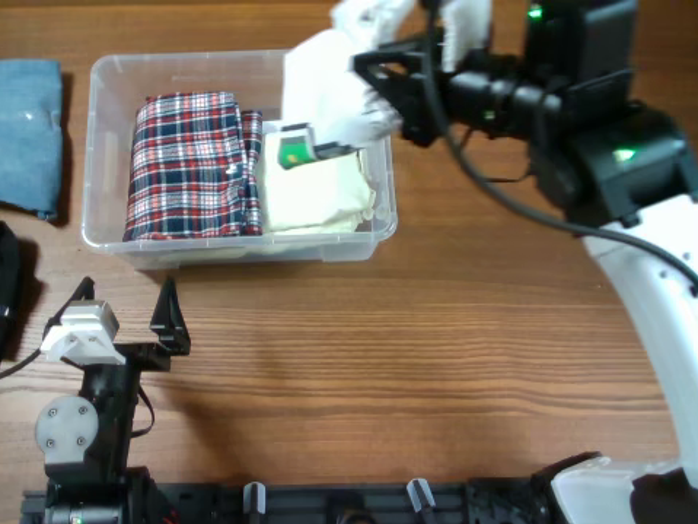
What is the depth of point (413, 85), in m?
0.499
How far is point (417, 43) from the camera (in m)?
0.527
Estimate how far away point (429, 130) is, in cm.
52.4
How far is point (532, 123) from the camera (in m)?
0.484
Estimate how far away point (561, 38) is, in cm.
42.7
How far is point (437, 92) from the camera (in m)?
0.512
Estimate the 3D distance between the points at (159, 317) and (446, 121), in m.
0.354
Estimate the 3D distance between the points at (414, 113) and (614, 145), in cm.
16.9
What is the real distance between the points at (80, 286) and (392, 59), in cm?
43.0
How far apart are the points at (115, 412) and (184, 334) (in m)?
0.110
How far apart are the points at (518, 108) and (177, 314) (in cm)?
43.0
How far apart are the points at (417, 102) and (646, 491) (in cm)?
33.2
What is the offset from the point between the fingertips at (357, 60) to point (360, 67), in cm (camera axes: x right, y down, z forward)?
0.2, 0.8, -0.5
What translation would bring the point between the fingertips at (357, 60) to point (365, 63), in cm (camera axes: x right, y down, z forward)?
0.6, 0.6, -1.2
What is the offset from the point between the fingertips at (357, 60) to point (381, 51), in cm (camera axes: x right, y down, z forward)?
1.7, 0.3, -3.5
